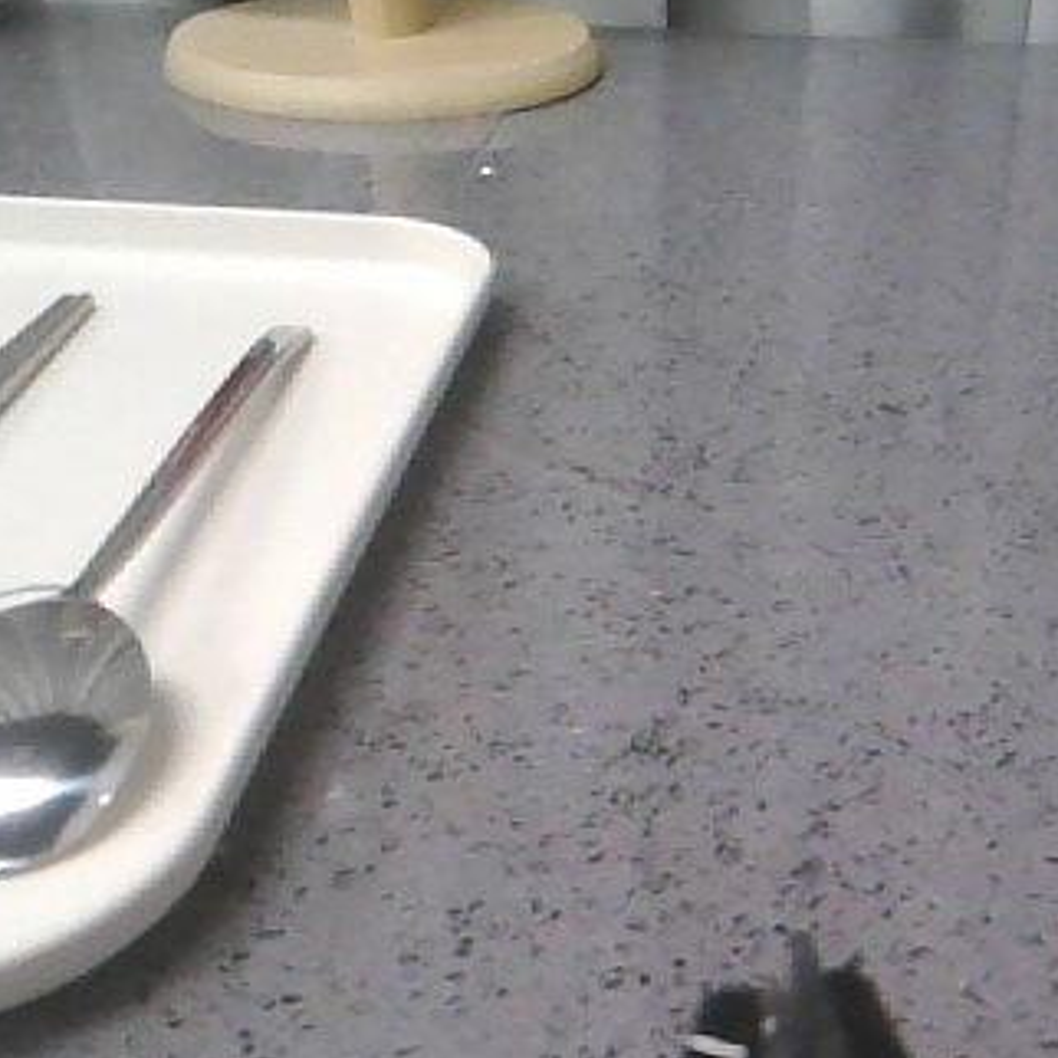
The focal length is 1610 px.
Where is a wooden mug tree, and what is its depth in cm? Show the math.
Position in the image: (392, 47)
Edges: (192, 18), (576, 18)
Apparent size = 576 − 192 = 384 px
Physical size ≈ 13.6 cm
Depth = focal length × physical size ÷ apparent size = 1610 × 13.6 ÷ 384 = 57.0 cm
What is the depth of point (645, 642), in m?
0.27
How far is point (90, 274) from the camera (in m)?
0.39
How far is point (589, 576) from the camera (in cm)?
28.5
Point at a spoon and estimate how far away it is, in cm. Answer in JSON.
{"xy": [4, 744], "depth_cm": 22.2}
